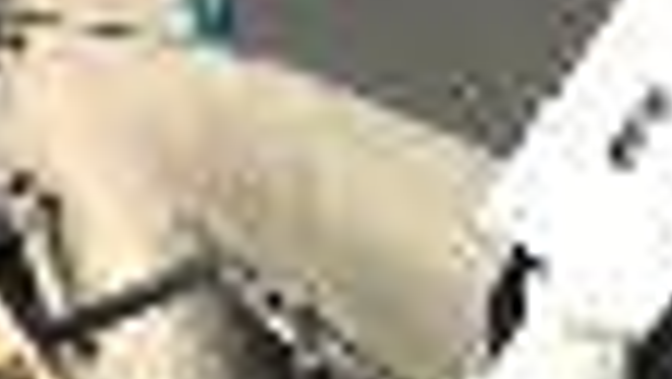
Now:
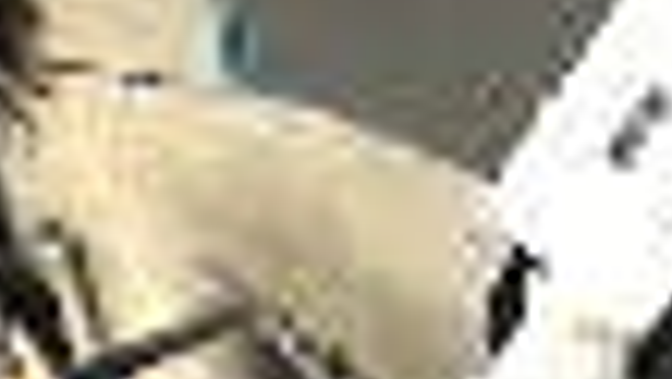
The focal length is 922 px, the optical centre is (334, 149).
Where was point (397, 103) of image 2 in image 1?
[377, 65]
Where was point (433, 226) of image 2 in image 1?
[418, 197]
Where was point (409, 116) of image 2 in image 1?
[390, 80]
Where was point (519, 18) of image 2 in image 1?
out of view
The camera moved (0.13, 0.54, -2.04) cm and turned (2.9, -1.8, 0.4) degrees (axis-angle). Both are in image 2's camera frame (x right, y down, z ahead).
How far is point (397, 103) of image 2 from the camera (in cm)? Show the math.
In image 1: (377, 65)
Lens distortion: small
Corrected for the turn = (377, 65) rotated by (-2.9, 1.8, -0.4) degrees = (405, 111)
Disparity in x = 405 - 397 = 8 px, too small to triangulate
Depth by eye ≈ 58.0 cm
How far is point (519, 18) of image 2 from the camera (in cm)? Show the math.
In image 1: out of view, so can't triangulate
Depth by eye ≈ 46.7 cm
